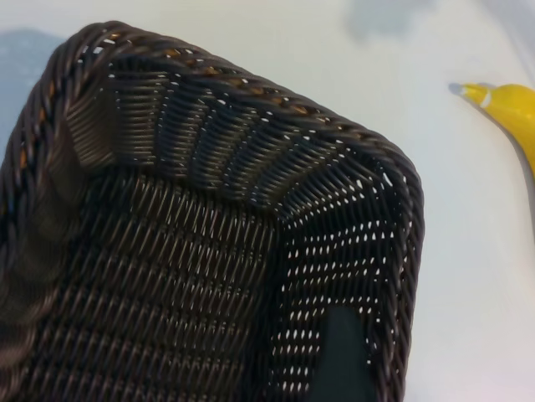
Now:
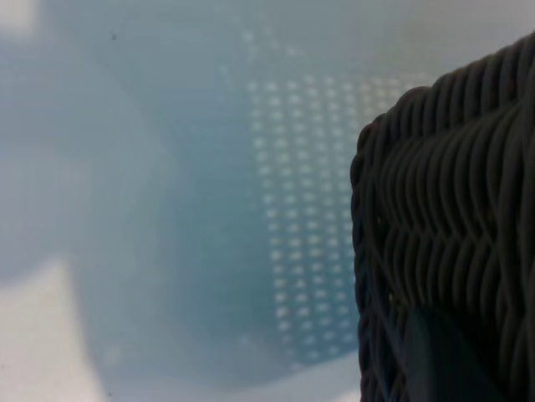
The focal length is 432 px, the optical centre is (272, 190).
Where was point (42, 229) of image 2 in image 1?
out of view
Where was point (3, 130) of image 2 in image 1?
out of view
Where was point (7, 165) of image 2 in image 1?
out of view
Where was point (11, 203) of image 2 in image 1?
out of view
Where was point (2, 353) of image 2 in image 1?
out of view
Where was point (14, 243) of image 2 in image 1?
out of view
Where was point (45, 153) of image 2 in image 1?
out of view
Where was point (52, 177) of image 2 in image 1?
out of view
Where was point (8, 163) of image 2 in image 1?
out of view
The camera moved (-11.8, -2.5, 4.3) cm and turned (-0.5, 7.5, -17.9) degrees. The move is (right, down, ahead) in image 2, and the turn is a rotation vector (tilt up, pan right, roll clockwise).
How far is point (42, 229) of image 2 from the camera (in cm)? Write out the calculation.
Same point in image 1: out of view, so can't triangulate
Depth ≈ 18.5 cm
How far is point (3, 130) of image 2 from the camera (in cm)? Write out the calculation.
Same point in image 1: out of view, so can't triangulate
Depth ≈ 17.4 cm
